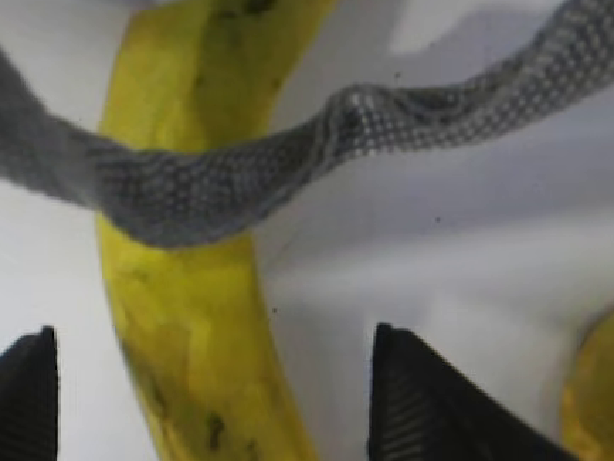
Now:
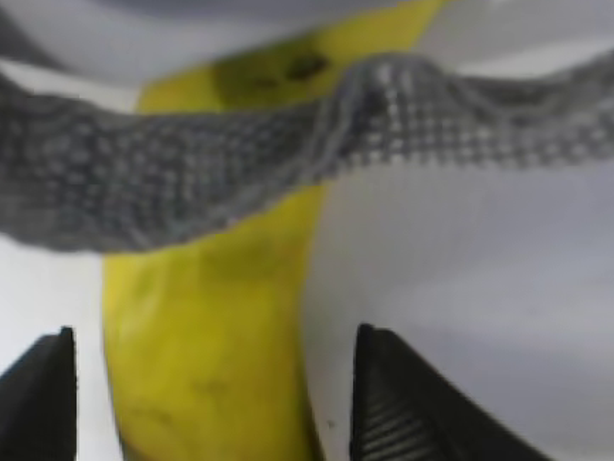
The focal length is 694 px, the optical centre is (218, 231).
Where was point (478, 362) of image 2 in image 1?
[426, 308]
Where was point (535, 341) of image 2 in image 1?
[472, 291]
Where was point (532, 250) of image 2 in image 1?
[471, 216]
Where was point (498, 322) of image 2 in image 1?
[443, 275]
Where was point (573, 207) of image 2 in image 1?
[505, 181]
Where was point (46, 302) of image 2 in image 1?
[64, 257]
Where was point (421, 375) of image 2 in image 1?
on the gripper
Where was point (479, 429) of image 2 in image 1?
on the gripper
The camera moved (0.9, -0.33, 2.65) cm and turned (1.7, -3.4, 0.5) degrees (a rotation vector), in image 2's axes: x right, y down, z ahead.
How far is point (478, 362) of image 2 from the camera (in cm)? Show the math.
Same point in image 1: (426, 308)
Lens distortion: small
Without the rotation = (426, 308) rotated by (-1.7, 3.4, -0.5) degrees = (473, 329)
Disparity in y = 329 - 362 = -33 px
Pixels from centre = 329 - 231 = 98 px
Depth = (focal length · move down - pixels from centre · move ahead) / disparity = (694 · (-0.33) - 98 · 2.65) / (-33) = (-229.02 - 259.7) / (-33) = -488.72 / (-33) = 14.8 cm
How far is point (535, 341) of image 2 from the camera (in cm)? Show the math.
Same point in image 1: (472, 291)
Lens distortion: small
Without the rotation = (472, 291) rotated by (-1.7, 3.4, -0.5) degrees = (521, 311)
Disparity in y = 311 - 341 = -30 px
Pixels from centre = 311 - 231 = 80 px
Depth = (focal length · move down - pixels from centre · move ahead) / disparity = (694 · (-0.33) - 80 · 2.65) / (-30) = (-229.02 - 212) / (-30) = -441.02 / (-30) = 14.7 cm
